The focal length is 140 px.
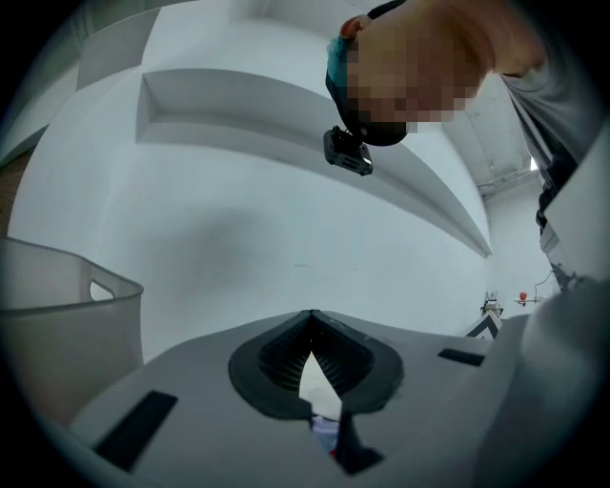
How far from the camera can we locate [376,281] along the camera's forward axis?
45.3cm

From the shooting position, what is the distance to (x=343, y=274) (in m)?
0.406

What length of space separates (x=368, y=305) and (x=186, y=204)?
0.587m

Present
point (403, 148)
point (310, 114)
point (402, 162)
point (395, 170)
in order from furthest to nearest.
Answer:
point (395, 170) → point (402, 162) → point (403, 148) → point (310, 114)

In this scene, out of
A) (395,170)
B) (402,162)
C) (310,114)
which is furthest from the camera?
(395,170)

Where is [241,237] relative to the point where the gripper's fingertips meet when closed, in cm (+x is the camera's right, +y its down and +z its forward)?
(-16.0, -6.5, 20.6)

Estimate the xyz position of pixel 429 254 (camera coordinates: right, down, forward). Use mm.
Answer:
(647, 60, 627)

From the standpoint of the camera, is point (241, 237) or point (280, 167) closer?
point (241, 237)

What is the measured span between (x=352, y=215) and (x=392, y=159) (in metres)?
0.307

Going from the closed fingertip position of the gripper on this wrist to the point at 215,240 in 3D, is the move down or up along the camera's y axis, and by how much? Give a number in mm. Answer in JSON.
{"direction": "up", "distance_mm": 58}

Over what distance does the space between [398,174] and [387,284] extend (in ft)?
1.580

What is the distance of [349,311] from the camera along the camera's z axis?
39.7 centimetres

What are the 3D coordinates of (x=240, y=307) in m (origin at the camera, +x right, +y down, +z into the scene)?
(-0.151, 0.147, 0.294)

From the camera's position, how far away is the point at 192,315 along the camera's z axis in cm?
24.9

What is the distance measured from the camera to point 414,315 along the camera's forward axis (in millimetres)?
523

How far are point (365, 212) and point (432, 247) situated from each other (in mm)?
537

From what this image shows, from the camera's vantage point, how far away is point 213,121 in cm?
31.3

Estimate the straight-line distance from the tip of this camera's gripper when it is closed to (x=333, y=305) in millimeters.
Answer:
303

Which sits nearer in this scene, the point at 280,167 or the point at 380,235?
the point at 280,167

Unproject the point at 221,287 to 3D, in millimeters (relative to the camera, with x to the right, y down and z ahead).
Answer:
(-190, 99, 285)

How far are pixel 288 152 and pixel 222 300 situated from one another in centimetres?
44.1

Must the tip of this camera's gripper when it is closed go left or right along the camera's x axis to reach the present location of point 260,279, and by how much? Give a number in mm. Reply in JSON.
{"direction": "left", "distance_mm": 116}

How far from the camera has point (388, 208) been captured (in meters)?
0.529

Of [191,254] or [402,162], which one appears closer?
[191,254]

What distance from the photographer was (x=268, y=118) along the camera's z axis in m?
0.358

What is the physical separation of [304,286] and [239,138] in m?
0.455

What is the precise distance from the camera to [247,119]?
0.353m
